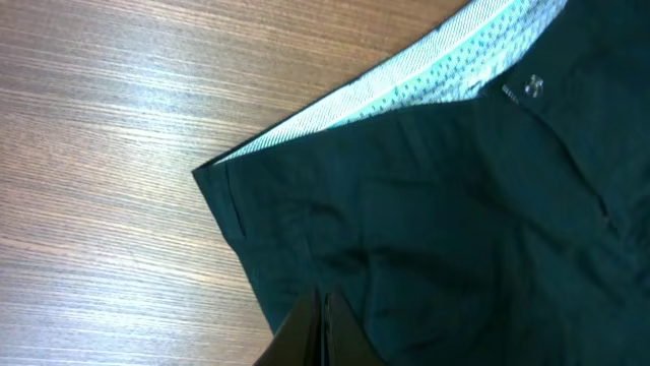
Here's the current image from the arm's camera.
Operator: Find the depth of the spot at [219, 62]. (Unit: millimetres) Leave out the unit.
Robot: 227
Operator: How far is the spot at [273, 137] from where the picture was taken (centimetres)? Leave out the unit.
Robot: 24.0
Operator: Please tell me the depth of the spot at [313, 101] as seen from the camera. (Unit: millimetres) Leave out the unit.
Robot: 239
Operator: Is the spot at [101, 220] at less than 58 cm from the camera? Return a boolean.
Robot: true
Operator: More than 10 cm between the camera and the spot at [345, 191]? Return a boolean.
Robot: true
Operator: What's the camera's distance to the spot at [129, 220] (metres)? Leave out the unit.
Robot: 0.236
